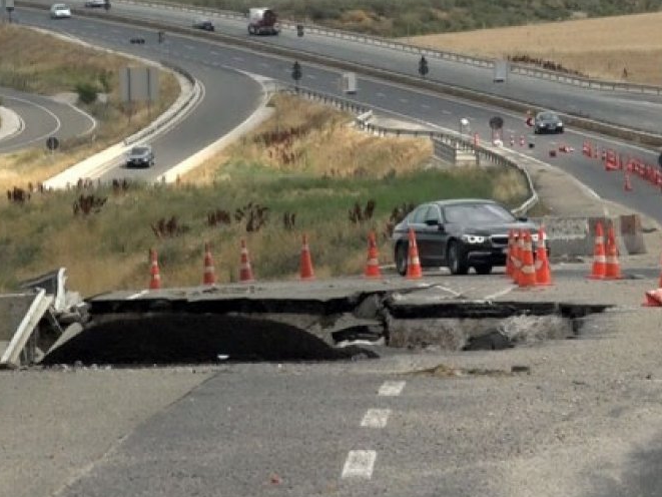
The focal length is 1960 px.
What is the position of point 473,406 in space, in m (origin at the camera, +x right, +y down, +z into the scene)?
(0.88, 0.98, 12.20)

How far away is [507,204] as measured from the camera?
1727 inches

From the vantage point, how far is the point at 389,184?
51070mm

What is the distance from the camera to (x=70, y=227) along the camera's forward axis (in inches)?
1772

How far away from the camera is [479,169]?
56.6 m

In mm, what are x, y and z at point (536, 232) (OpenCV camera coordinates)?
(2980, -226, 28471)

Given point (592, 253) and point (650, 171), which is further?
point (650, 171)

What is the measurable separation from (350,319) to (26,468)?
11.1 metres

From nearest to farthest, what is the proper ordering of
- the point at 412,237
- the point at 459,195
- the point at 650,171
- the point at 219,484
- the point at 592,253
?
1. the point at 219,484
2. the point at 412,237
3. the point at 592,253
4. the point at 459,195
5. the point at 650,171

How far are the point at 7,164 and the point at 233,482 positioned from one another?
70.1 metres

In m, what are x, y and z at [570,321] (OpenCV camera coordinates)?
(2.37, 0.72, 19.44)

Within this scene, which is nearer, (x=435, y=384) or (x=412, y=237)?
(x=435, y=384)

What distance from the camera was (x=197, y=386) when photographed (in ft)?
45.2

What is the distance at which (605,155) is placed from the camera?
65.4 m

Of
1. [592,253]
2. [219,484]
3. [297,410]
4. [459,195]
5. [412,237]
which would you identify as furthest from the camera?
[459,195]

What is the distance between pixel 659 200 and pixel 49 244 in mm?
16784

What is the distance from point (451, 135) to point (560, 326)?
53.1 meters

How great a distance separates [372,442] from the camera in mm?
10820

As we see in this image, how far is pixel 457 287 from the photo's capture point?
81.1 feet

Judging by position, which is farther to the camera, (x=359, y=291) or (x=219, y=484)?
(x=359, y=291)

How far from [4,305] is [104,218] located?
23989mm

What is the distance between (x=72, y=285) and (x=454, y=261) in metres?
7.36

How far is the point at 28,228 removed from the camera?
46.1 meters
